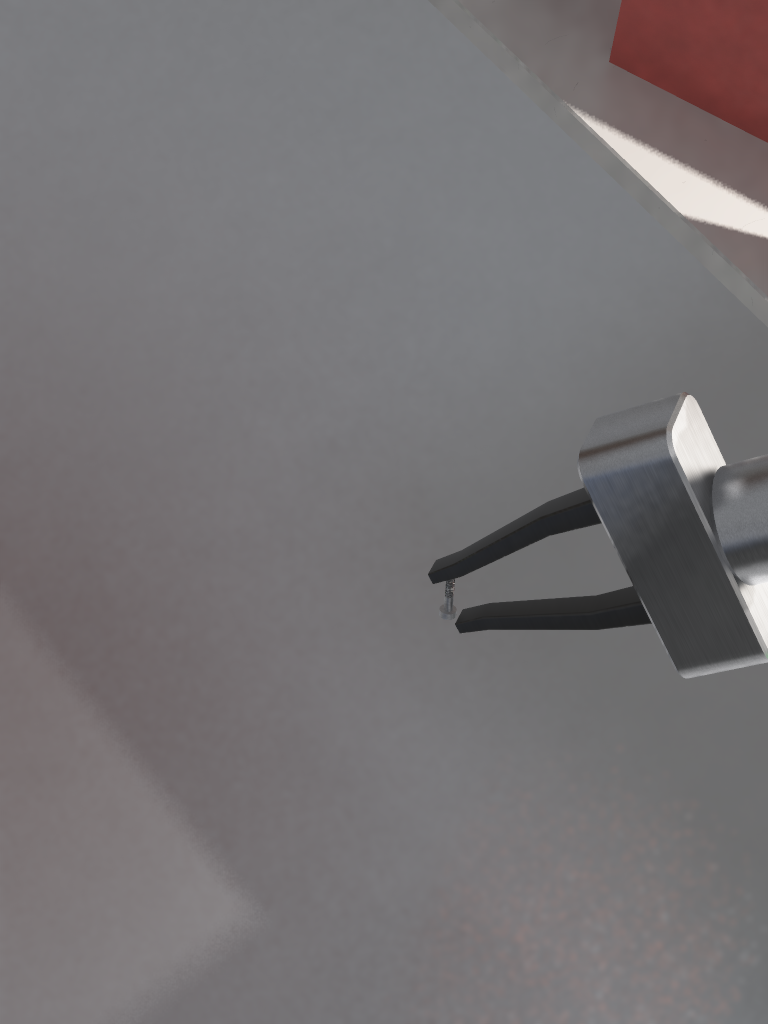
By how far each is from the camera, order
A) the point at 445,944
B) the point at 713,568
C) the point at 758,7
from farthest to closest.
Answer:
the point at 445,944
the point at 758,7
the point at 713,568

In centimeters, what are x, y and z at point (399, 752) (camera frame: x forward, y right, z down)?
(183.1, 1.6, 24.5)

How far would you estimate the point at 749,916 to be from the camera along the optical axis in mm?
1769

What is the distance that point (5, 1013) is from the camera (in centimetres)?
171.7

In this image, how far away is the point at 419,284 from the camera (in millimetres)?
2062

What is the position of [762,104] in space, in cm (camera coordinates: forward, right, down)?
(132.0, 27.7, -29.9)

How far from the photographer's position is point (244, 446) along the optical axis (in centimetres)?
197.2

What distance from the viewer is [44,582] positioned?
6.236 feet

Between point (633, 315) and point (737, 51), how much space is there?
2.522 feet

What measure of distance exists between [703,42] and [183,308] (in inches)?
34.56

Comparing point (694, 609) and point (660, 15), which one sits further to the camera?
point (660, 15)

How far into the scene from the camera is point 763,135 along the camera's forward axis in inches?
53.01

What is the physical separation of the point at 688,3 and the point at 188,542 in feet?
2.844

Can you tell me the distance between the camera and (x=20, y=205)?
2096 mm

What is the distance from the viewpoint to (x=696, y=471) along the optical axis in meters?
0.874

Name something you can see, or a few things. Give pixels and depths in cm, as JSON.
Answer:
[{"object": "bolt", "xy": [448, 607], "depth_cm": 98.5}]

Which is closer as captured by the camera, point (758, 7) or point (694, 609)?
point (694, 609)

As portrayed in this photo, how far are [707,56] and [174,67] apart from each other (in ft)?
3.347
